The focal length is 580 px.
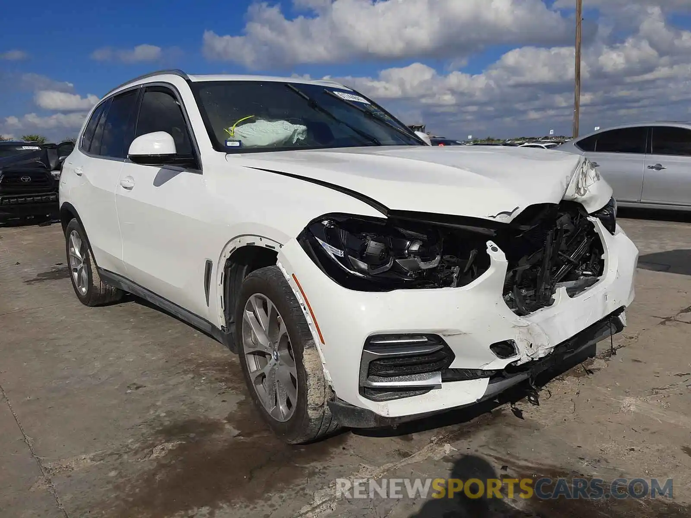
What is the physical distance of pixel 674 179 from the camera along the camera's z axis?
8664 mm

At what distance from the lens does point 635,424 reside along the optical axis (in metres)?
2.89

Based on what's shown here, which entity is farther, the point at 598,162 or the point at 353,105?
the point at 598,162

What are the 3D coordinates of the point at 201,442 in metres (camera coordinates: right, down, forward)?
(-0.71, 0.90, 2.85)

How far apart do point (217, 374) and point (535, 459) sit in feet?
6.44

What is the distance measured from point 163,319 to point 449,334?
3.24m

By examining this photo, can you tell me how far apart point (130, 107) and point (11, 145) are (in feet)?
36.2

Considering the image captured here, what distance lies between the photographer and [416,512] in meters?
2.27

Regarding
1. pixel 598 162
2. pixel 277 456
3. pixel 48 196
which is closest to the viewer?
pixel 277 456

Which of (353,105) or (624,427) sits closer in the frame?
(624,427)

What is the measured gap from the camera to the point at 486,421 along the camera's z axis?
2.96 metres

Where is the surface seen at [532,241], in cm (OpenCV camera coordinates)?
(85, -8, 265)

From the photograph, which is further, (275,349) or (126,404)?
(126,404)

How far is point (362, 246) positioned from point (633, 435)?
1.64 meters

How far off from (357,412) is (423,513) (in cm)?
46

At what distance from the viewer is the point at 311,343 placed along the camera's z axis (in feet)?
7.86

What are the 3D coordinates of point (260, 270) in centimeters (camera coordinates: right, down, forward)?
(-39, 5, 264)

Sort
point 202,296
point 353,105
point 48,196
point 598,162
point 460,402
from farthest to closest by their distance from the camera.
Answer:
point 48,196
point 598,162
point 353,105
point 202,296
point 460,402

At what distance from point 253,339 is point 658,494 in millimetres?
1859

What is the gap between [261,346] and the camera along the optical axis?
2805 millimetres

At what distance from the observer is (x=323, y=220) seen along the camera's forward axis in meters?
2.38

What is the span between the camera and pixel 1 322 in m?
5.00

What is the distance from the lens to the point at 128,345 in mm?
4273
